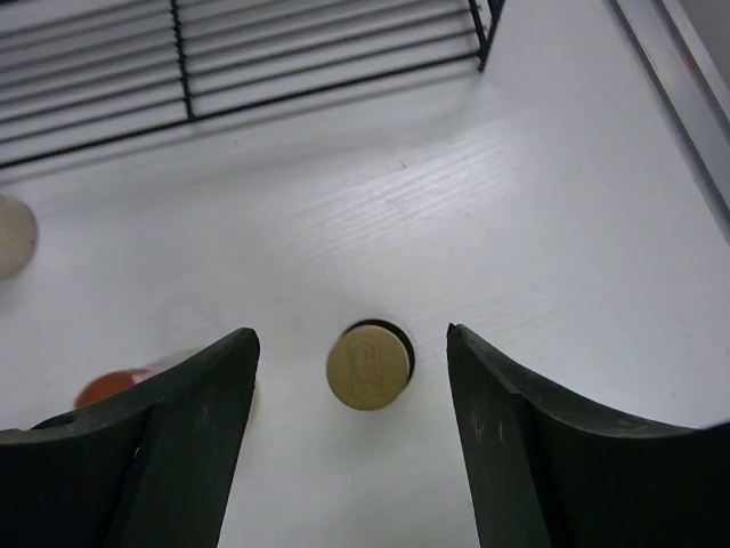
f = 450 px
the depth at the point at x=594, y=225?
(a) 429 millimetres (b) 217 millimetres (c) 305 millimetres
(c)
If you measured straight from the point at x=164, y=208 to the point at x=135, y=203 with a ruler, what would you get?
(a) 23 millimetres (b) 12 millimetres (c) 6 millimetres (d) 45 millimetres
(a)
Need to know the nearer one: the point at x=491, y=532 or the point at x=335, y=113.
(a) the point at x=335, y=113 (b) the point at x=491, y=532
(b)
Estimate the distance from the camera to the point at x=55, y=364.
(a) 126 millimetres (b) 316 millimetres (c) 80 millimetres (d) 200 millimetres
(b)
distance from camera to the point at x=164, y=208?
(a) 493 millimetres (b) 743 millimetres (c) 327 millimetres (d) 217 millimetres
(c)
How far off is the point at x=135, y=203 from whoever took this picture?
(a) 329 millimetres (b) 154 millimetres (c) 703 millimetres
(a)
